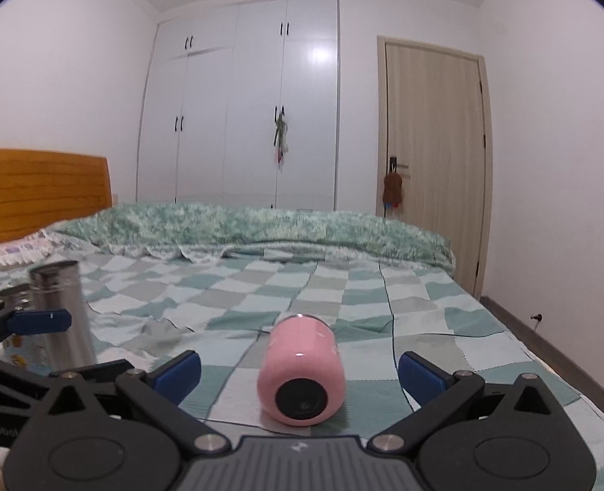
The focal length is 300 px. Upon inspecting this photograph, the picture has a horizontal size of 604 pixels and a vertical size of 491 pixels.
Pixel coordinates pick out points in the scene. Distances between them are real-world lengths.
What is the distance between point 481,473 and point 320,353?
0.722ft

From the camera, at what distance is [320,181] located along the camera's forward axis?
7.217 feet

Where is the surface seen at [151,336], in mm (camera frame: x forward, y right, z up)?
(399, -227, -131)

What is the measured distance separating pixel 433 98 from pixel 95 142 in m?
2.597

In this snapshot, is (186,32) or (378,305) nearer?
(378,305)

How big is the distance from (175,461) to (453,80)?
267.2 cm

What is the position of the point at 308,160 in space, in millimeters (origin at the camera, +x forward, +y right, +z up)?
(2192, 46, 634)

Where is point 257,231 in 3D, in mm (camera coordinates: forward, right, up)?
(1076, -157, 51)

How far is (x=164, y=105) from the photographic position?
2.286m

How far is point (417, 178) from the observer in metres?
2.107

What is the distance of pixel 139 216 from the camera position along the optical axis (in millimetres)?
1264

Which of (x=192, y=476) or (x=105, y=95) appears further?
(x=105, y=95)

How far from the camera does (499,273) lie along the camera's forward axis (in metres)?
1.899

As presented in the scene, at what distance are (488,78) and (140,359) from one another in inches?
111.60

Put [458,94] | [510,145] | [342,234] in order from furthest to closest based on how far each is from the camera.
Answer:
1. [458,94]
2. [510,145]
3. [342,234]

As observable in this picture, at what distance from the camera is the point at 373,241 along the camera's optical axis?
1.017 metres

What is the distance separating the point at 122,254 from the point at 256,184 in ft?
4.602

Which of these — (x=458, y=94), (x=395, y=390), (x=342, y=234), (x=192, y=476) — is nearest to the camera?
(x=192, y=476)

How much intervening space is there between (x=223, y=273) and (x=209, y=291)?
0.163 m

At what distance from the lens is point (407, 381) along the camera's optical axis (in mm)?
115

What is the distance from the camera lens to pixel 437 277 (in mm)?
772

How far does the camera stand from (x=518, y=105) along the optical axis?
5.074 ft

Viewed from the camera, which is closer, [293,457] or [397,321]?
[293,457]
